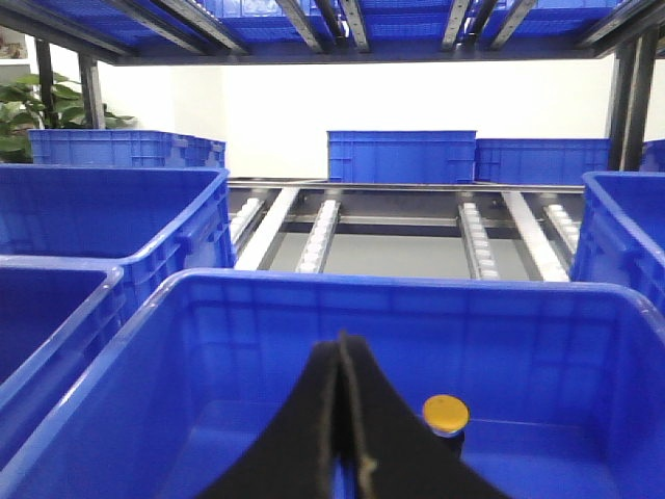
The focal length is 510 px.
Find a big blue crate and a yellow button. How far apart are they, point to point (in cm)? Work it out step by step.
Big blue crate: pixel (361, 156), depth ≈ 151.9 cm
Yellow button: pixel (447, 415), depth ≈ 43.6 cm
Gap across the image ≈ 39.2 cm
Depth gap = 151.9 - 43.6 = 108.3 cm
Distance = √(gap across the image² + depth gap²) = √(39.2² + 108.3²) = 115.2 cm
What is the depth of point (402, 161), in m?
1.511
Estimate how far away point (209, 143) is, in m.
1.930
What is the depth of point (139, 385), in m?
0.423
